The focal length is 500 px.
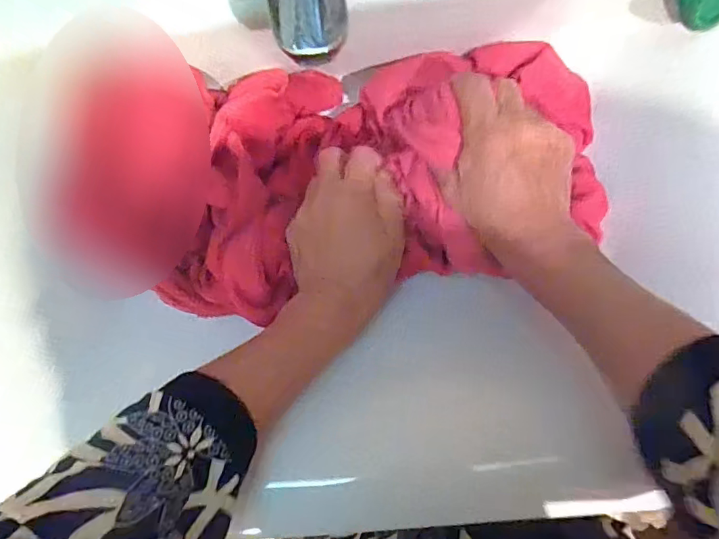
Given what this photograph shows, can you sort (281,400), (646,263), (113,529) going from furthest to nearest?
1. (646,263)
2. (281,400)
3. (113,529)

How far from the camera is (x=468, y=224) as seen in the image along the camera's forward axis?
0.314 m

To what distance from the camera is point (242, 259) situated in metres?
0.345

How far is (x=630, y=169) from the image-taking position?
33.0 centimetres

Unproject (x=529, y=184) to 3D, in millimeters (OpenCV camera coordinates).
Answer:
(102, -51, 300)

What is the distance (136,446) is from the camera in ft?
0.757

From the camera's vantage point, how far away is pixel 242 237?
34.6 cm

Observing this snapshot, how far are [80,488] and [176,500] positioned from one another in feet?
0.135

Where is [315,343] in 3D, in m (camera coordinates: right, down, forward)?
(-0.027, 0.046, 0.309)

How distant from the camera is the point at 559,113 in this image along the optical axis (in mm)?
341

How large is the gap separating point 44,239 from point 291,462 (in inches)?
8.63

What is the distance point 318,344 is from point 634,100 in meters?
0.253

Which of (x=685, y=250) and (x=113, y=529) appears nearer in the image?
(x=113, y=529)

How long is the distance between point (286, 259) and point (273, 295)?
0.091 feet

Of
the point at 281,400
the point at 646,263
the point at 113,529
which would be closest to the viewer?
the point at 113,529

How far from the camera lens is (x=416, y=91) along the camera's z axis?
0.343 meters

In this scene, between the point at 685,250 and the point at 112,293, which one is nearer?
the point at 685,250

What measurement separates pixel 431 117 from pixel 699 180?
6.48 inches

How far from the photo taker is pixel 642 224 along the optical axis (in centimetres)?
33.2

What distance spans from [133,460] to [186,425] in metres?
0.028

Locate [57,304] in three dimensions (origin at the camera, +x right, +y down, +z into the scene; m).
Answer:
(-0.206, 0.024, 0.342)

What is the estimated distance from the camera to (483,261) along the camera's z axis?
12.45 inches

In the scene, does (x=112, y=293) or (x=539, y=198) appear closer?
(x=539, y=198)
